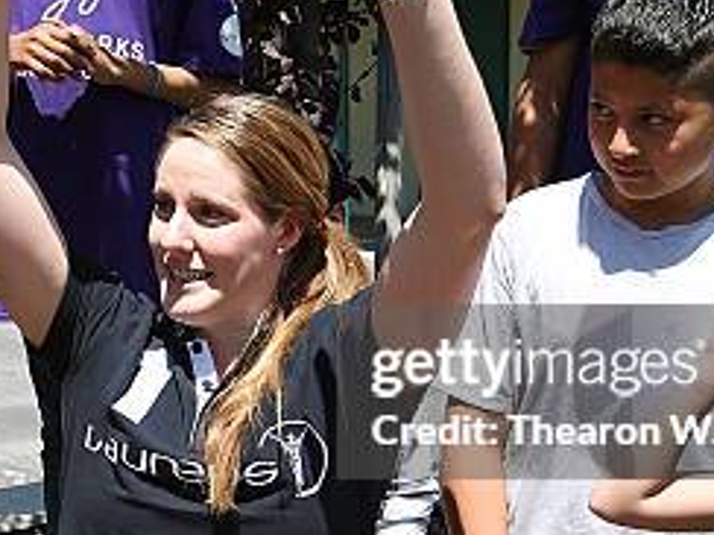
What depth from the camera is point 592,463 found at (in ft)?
7.41

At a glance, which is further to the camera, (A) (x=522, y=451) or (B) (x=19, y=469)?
(B) (x=19, y=469)

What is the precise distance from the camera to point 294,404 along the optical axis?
190 cm

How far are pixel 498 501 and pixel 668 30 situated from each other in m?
0.72

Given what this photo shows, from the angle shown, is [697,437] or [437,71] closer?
[437,71]

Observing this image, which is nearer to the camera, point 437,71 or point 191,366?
point 437,71

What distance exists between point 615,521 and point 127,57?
1245mm

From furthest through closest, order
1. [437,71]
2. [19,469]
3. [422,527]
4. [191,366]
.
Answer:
[19,469] > [422,527] > [191,366] > [437,71]

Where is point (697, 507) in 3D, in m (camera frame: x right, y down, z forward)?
(0.46, 0.33, 2.13)

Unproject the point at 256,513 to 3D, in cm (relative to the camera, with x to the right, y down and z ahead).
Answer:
(-13, 31, 187)

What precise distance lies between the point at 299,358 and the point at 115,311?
0.27m

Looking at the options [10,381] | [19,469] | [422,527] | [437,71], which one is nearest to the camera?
[437,71]

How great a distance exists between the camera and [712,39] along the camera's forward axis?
7.24 ft

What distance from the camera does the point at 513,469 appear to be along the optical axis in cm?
231

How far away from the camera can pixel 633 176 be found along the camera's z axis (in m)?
2.23

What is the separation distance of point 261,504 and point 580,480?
0.60 m

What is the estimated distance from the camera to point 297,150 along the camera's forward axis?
198 centimetres

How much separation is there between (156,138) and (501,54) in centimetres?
1322

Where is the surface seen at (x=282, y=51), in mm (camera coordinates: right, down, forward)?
(-180, -524, 3584)

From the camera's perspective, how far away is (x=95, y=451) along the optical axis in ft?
6.32

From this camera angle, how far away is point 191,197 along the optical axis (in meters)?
1.91

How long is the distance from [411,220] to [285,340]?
0.27 m

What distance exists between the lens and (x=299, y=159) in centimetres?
198
